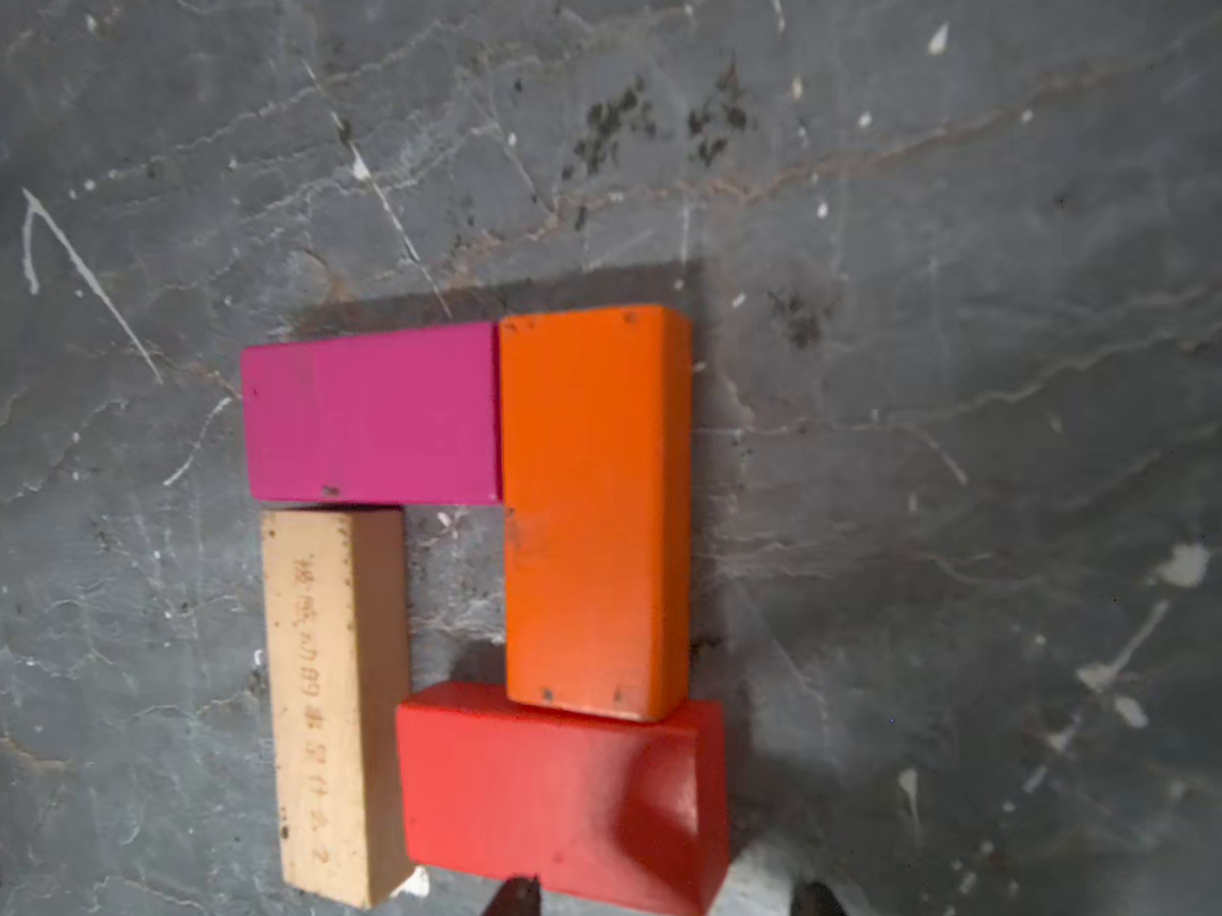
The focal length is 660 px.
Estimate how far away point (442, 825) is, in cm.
12.1
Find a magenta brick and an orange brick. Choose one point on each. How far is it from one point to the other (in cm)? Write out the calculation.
Magenta brick: at (370, 414), depth ~ 11.9 cm
Orange brick: at (592, 369), depth ~ 10.2 cm
Difference in the image plane ~ 4.2 cm
Depth difference = 11.9 - 10.2 = 1.7 cm
Total distance = sqrt(difference in the image plane**2 + depth difference**2) = sqrt(4.2**2 + 1.7**2) = 4.5 cm
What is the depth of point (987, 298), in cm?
9.4
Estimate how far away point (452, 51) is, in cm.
12.2
